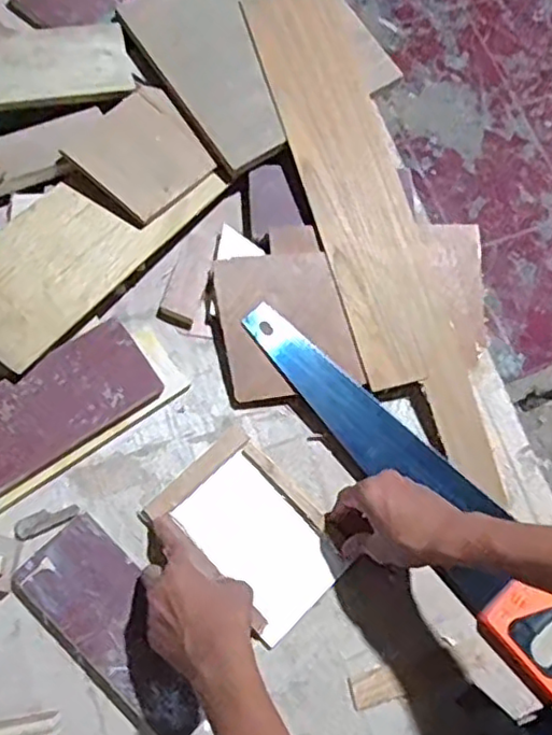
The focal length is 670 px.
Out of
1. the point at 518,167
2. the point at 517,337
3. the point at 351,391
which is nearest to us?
the point at 351,391

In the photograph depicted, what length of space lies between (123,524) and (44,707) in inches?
7.09

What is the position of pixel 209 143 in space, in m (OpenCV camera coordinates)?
(-0.075, -0.249, 0.762)

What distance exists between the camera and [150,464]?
2.245 ft

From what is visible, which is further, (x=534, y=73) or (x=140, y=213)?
(x=534, y=73)

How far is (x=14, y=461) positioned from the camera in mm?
636

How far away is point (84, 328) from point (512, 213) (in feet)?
3.82

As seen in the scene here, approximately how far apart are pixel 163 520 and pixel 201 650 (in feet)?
0.53

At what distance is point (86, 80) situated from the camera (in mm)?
764

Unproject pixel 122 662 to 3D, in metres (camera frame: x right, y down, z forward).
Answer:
(-0.143, 0.274, 0.604)

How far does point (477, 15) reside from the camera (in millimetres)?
1728

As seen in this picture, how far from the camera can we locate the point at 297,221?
0.76 m

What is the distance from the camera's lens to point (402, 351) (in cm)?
72.9

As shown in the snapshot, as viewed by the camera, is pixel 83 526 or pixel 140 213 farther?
pixel 140 213

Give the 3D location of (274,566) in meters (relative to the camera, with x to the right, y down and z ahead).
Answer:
(-0.001, 0.202, 0.667)

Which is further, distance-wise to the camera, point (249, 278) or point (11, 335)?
point (249, 278)

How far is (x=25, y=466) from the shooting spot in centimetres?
63.8

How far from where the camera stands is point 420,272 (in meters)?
0.75

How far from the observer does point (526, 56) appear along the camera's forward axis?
5.566 ft

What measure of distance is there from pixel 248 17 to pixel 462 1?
1174mm

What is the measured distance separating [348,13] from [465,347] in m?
0.41

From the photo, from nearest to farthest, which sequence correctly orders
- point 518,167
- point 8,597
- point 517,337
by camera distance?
point 8,597
point 517,337
point 518,167

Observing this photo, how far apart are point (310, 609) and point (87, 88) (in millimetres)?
615
